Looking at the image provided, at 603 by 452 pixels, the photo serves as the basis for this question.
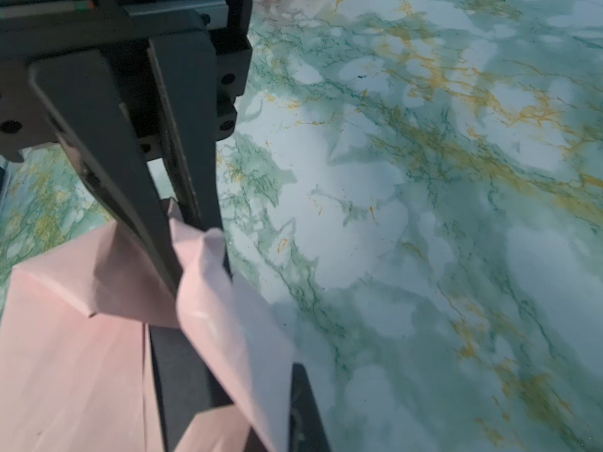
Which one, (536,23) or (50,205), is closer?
(536,23)

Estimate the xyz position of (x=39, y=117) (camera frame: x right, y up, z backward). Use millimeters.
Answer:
(-83, 32, -100)

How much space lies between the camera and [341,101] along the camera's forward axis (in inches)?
12.70

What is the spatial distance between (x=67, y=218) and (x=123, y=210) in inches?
12.70

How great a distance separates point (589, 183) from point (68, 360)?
28.9 cm

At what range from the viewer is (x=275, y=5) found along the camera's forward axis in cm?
44.2

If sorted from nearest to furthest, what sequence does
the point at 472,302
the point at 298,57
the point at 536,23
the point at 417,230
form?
1. the point at 472,302
2. the point at 417,230
3. the point at 536,23
4. the point at 298,57

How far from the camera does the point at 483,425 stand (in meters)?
0.191

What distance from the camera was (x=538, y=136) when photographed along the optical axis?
0.833 ft

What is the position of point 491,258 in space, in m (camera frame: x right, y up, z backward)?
(0.115, -0.017, -0.225)

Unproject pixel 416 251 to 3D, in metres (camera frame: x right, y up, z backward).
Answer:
(0.075, -0.014, -0.238)

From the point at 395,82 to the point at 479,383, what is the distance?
0.232m

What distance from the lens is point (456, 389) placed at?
20.0 centimetres

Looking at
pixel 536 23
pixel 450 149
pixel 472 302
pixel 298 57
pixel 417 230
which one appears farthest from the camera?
pixel 298 57

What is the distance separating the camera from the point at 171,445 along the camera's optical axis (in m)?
0.090

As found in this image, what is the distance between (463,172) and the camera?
10.08 inches

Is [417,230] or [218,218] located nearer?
[218,218]

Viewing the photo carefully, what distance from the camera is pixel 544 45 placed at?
291mm

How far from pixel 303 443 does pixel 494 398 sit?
16.2 centimetres

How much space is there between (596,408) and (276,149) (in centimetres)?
25.6

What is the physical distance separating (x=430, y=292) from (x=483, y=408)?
59 mm

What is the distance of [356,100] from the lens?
1.044 ft
